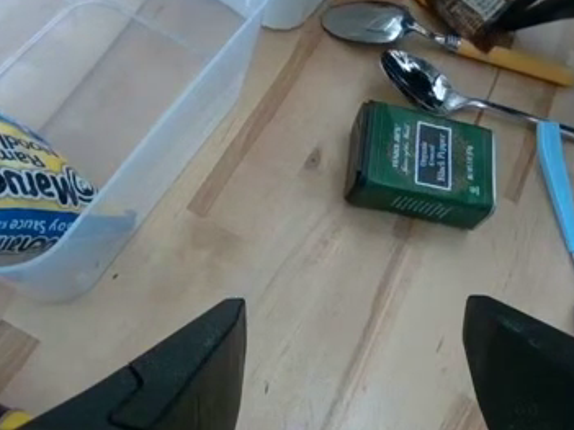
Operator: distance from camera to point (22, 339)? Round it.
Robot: 10 inches
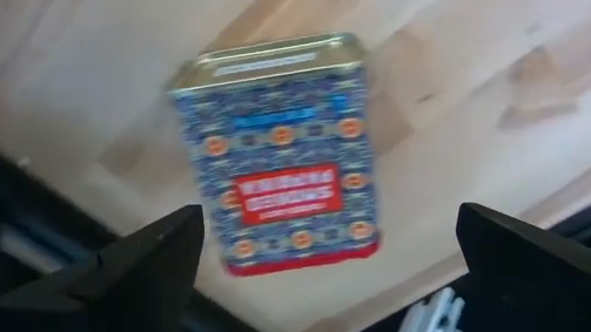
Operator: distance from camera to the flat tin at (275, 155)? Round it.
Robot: 5 inches
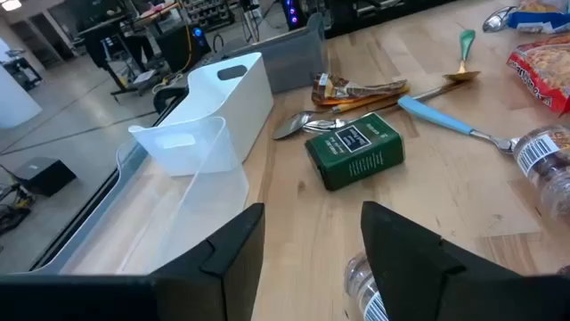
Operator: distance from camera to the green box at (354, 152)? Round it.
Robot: 10 inches
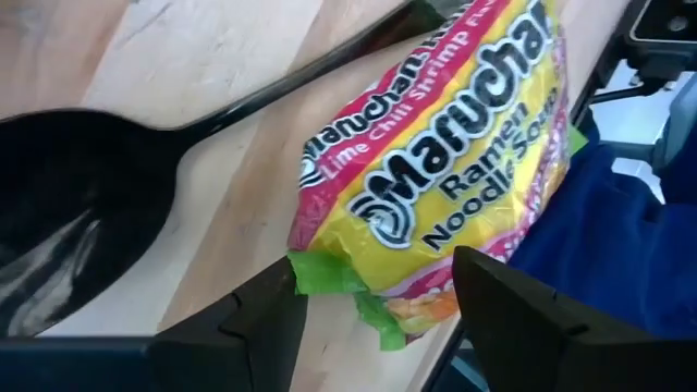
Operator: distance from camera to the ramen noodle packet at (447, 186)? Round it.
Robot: 4 inches
